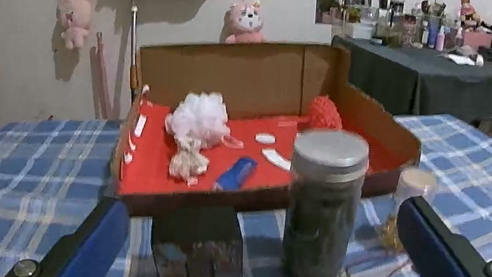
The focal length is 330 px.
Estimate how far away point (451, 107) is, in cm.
96.2
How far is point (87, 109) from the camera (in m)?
1.420
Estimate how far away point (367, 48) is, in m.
1.253
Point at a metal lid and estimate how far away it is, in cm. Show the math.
Pixel: (324, 155)
Edges: (293, 154), (368, 157)
Size in the image = sqrt((368 - 293)**2 + (157 - 154)**2) = 75 px
True size ~ 5.3 cm
Depth = focal length * true size / size in the image = 330 * 5.3 / 75 = 23.3 cm
